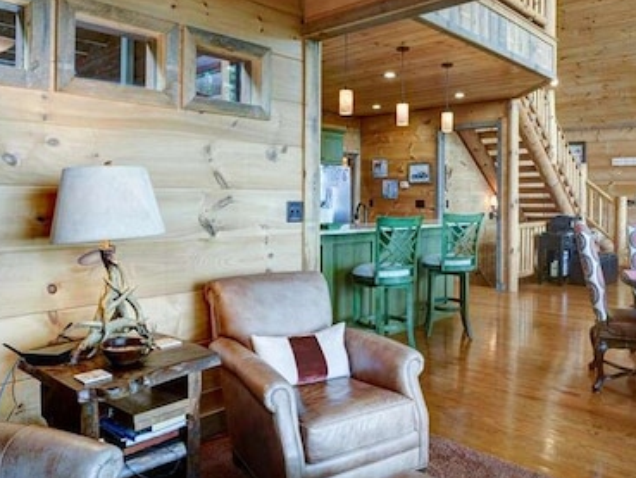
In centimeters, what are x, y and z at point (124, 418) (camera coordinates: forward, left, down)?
(209, 73, 68)

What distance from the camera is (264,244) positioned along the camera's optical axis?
3042mm

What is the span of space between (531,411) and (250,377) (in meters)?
1.95

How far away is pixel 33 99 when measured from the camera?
2146 mm

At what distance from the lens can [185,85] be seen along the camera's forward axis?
2603 millimetres

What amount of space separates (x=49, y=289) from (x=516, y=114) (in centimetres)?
622

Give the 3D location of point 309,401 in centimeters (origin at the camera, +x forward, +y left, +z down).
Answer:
(225, 3, 67)

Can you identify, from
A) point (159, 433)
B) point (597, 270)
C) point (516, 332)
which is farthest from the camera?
point (516, 332)

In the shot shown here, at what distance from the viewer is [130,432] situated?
203 cm

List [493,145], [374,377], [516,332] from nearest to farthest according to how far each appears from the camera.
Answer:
[374,377] → [516,332] → [493,145]

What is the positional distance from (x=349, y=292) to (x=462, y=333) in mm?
1242

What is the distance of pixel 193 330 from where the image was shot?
2.75 metres

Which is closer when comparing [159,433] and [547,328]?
[159,433]

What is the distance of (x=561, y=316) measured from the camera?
5532 millimetres

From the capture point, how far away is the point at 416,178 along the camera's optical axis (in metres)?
8.33

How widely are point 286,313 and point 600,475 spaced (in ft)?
5.43

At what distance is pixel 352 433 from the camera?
211 centimetres

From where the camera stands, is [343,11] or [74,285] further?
[343,11]

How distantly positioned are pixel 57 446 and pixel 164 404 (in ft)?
1.99

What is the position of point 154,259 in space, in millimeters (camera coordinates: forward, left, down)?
(2569, 774, 93)

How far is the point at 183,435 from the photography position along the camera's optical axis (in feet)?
7.20

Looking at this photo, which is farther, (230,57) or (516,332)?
(516,332)

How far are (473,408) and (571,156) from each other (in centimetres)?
592
